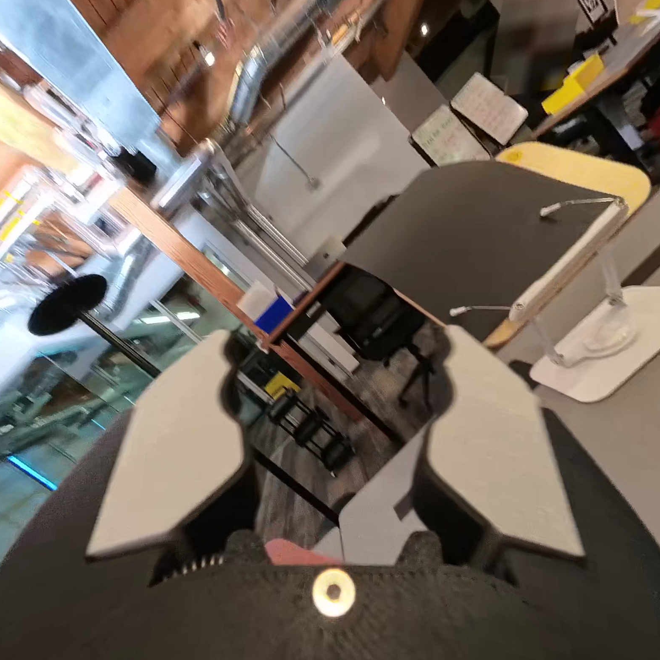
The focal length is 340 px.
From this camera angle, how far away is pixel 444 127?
63.12 inches

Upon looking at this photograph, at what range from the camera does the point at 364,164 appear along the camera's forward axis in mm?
4732

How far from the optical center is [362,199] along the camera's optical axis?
4764mm

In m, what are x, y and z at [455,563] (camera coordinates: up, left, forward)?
(-0.048, -0.026, 0.066)

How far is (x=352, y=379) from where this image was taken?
4185 millimetres

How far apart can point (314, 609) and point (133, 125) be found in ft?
9.416

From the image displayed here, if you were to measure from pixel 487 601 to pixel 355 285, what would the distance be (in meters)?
2.472

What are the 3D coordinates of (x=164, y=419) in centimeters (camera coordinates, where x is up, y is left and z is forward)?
(-2.2, 4.1, 8.3)

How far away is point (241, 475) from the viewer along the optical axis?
68mm

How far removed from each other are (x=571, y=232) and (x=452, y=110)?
1516 mm

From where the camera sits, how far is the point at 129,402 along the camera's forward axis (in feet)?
14.998

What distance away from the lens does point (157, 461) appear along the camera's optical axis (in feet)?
0.235

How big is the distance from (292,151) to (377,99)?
4.263ft

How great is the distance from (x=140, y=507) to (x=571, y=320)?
2.521 ft

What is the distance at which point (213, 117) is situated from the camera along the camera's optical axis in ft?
12.944

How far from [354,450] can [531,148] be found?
93.83 inches

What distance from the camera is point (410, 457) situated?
0.721 meters

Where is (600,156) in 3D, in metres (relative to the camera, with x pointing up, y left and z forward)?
(1.411, -2.227, 2.881)
